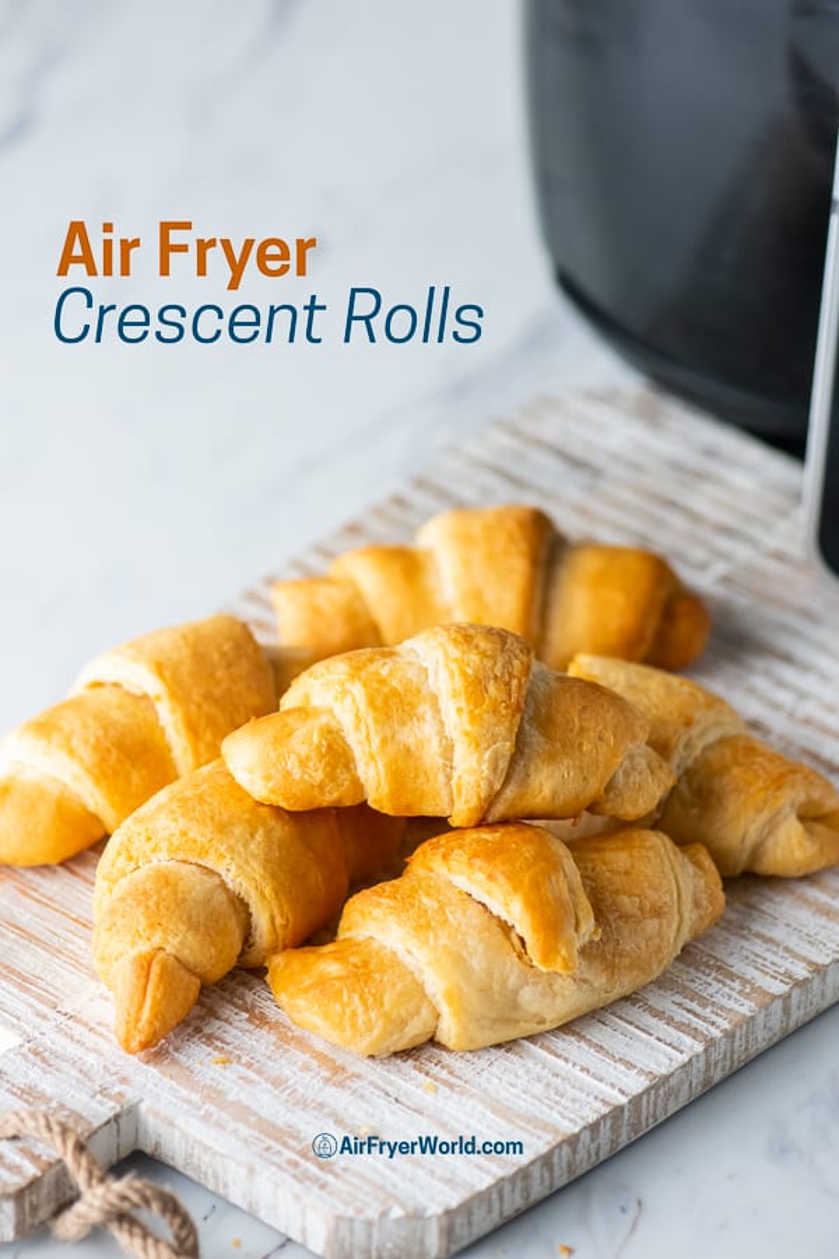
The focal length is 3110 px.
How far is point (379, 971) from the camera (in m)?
0.762
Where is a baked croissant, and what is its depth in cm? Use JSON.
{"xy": [449, 735], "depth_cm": 77.5}
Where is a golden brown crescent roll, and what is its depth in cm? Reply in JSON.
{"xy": [499, 937], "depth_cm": 76.1}
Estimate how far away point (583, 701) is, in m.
0.792
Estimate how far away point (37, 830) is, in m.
0.819
